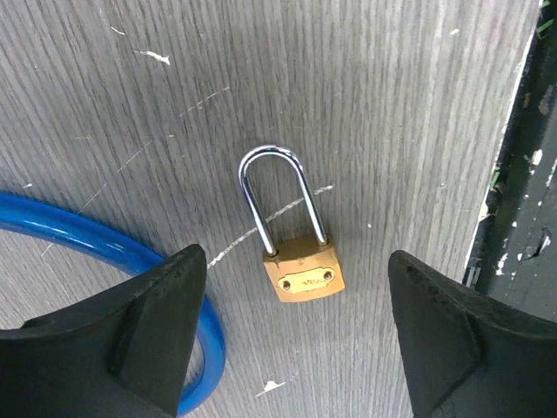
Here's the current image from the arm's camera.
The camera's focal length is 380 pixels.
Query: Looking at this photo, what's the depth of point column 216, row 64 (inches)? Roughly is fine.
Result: Roughly 5 in.
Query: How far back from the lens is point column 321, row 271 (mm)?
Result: Roughly 152 mm.
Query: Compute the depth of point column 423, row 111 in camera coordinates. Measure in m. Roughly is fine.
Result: Roughly 0.13 m.
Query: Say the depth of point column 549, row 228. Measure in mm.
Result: Roughly 154 mm.
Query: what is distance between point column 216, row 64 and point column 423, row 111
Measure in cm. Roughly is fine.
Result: Roughly 7 cm.
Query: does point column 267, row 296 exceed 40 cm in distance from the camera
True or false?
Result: False.
